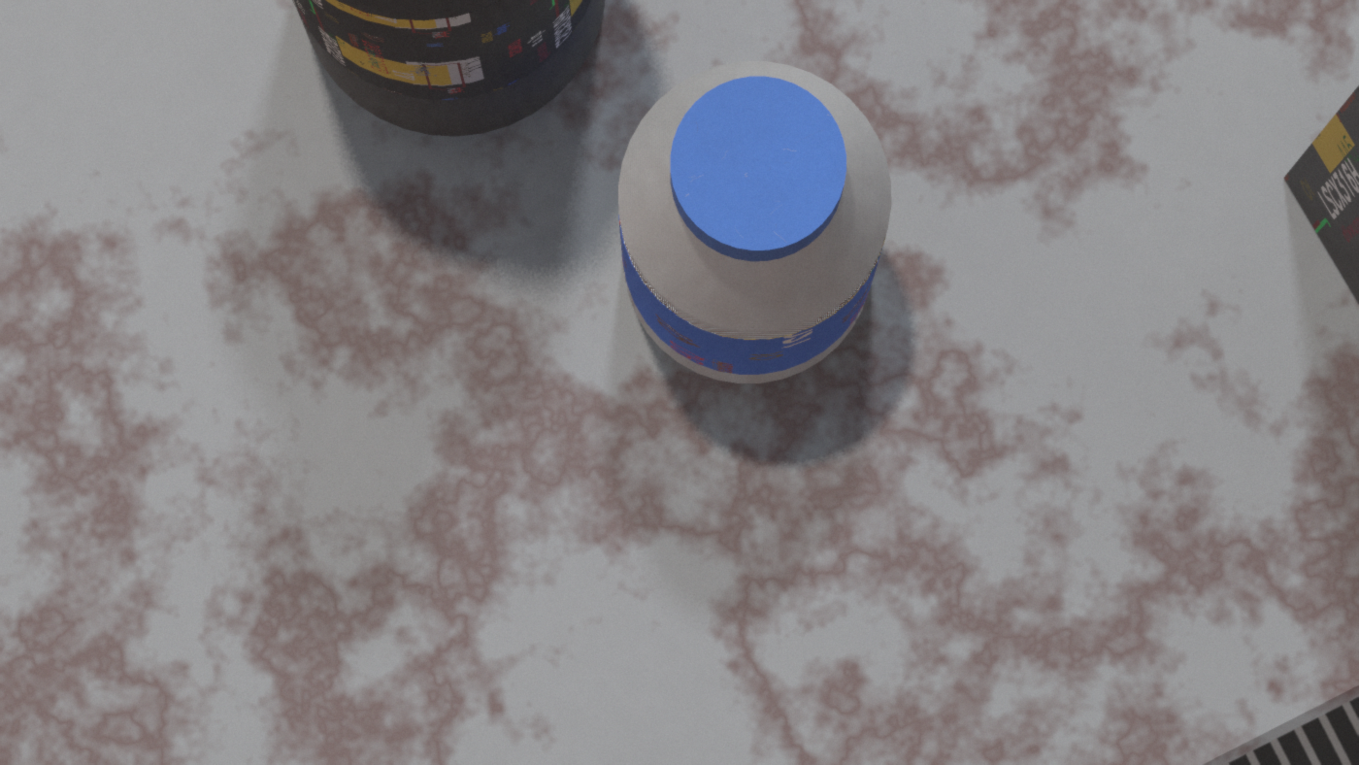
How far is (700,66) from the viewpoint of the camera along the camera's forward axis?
2.916 feet

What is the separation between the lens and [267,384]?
881 millimetres

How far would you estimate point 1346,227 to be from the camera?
33.72 inches

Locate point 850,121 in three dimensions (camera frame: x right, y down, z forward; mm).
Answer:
(30, -46, 801)

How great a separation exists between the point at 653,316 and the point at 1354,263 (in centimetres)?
13.5

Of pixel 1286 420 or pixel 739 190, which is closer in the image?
pixel 739 190

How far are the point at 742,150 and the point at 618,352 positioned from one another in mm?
117

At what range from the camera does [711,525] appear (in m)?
0.878

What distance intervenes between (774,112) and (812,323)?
0.052 meters

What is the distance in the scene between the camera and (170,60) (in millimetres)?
889

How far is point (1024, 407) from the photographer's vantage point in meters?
0.881

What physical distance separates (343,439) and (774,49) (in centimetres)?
11.3

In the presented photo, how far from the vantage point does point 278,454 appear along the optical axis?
88.0 cm

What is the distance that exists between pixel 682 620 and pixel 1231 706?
0.107m

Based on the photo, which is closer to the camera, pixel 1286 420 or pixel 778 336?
pixel 778 336

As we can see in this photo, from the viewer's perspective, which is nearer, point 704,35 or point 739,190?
point 739,190

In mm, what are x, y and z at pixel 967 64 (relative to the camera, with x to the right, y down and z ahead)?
(56, -62, 889)

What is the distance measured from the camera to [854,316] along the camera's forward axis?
2.825 ft

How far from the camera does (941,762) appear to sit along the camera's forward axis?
0.873 m

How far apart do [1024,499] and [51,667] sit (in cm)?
19.0

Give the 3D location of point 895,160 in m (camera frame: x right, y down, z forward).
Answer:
(0.042, -0.043, 0.887)
